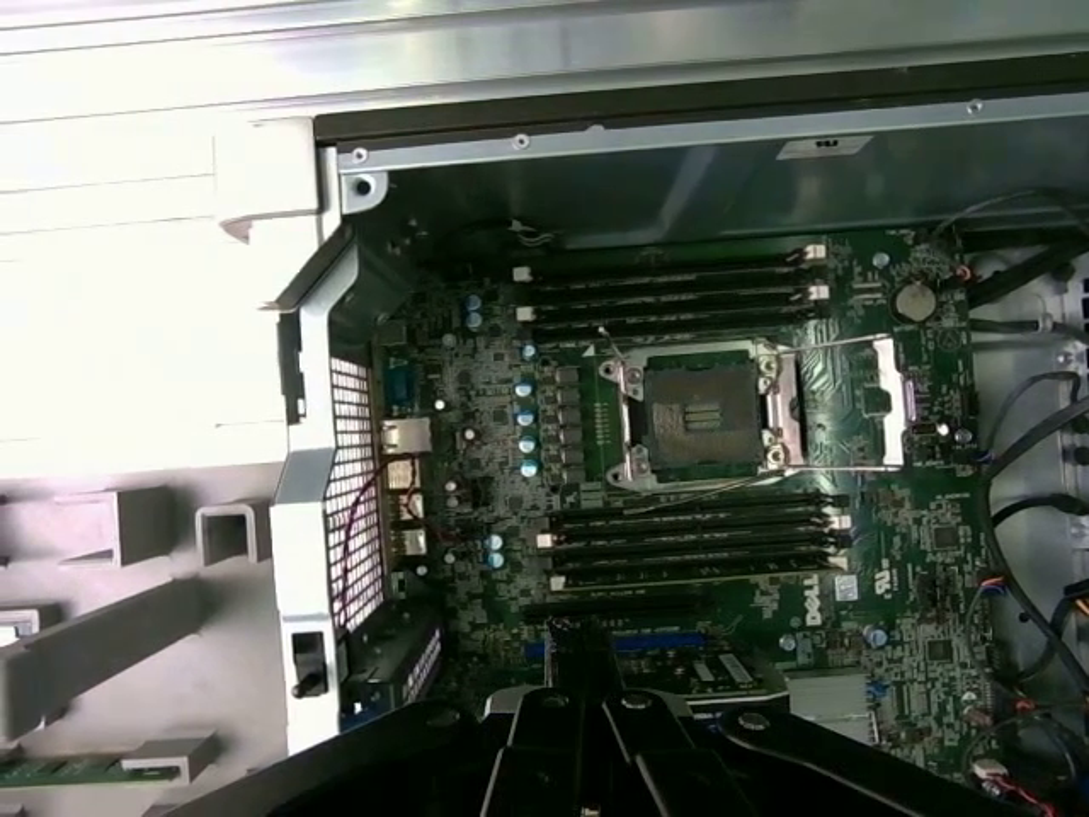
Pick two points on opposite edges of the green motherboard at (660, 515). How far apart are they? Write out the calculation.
True size ≈ 29.6 cm
Edges: (398, 529), (973, 499)
Size in the image = √((973 - 398)² + (529 - 499)²) = 576 px
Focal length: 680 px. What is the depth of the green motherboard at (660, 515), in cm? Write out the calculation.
Depth = focal length × true size / size in the image = 680 × 29.6 / 576 = 34.9 cm
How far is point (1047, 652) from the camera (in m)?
0.340
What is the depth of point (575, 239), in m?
0.336
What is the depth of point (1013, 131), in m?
0.213
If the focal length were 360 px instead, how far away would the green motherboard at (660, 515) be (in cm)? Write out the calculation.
Depth = focal length × true size / size in the image = 360 × 29.6 / 576 = 18.5 cm
